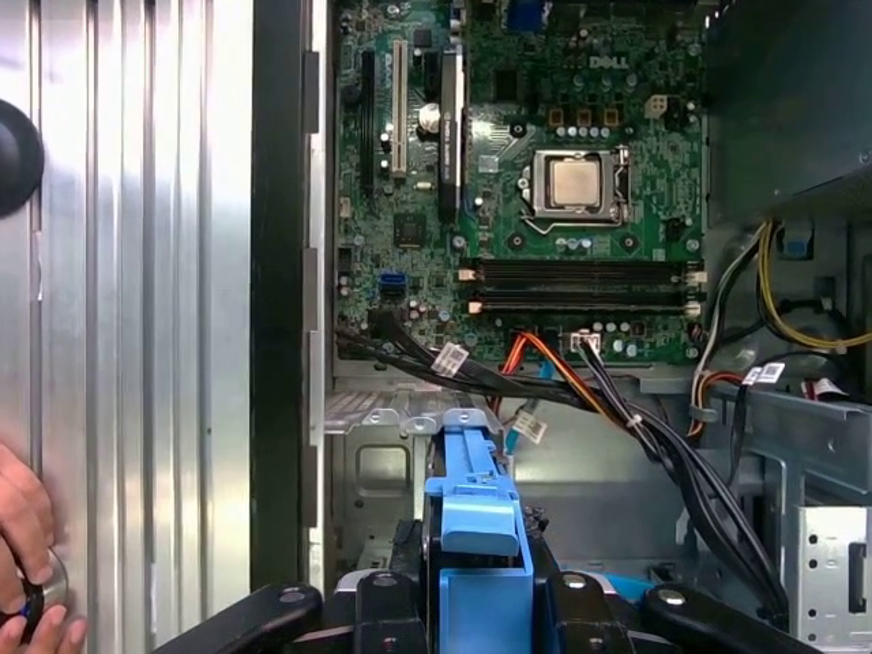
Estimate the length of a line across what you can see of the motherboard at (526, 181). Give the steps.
Real span ≈ 24.4 cm
Endpoints: (337, 178), (703, 184)
Span in pixels = √((703 - 337)² + (184 - 178)²) = 366 px
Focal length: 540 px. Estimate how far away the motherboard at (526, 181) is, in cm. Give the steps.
Distance = focal length · real span / span in pixels = 540 · 24.4 / 366 = 36.0 cm
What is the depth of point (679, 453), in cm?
29.0
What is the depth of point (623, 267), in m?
0.353
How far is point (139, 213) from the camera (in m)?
0.372
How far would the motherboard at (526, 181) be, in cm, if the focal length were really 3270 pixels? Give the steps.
Distance = focal length · real span / span in pixels = 3270 · 24.4 / 366 = 218.0 cm
